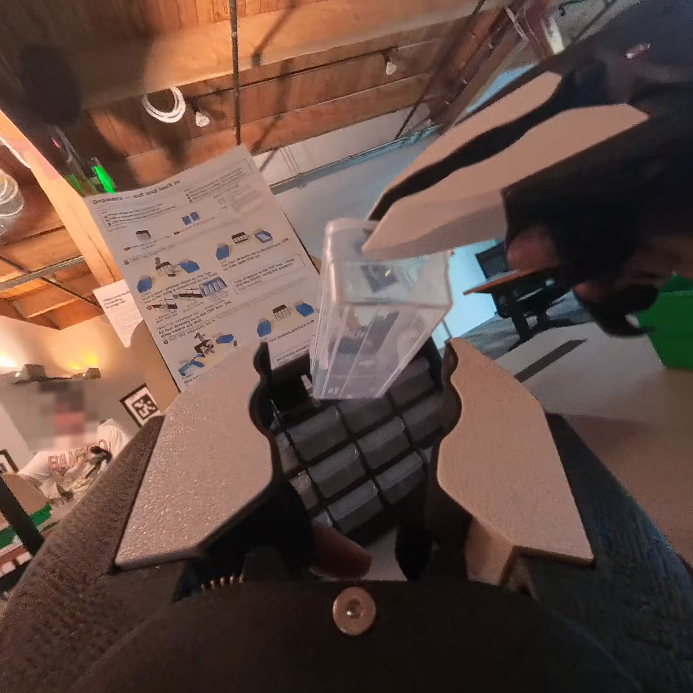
Q: Compute the depth difference, the spot at (x=294, y=250) minus the spot at (x=445, y=200). I need it in cm. Format: JSON
A: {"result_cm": 51.1}
Q: The spot at (x=573, y=9) is how far from the camera? I need it in cm. Format: JSON
A: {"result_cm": 459.3}
Q: Looking at this photo, is the spot at (x=196, y=14) farther from the camera than the spot at (x=172, y=418)? Format: JSON
A: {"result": true}
Q: Please identify which of the spot at (x=417, y=265) and the spot at (x=73, y=253) is nearest the camera. Format: JSON
A: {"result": "spot at (x=417, y=265)"}
Q: Straight-line distance, the spot at (x=445, y=200) to the spot at (x=73, y=253)? I need it in cm. Format: JSON
A: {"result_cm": 546.0}
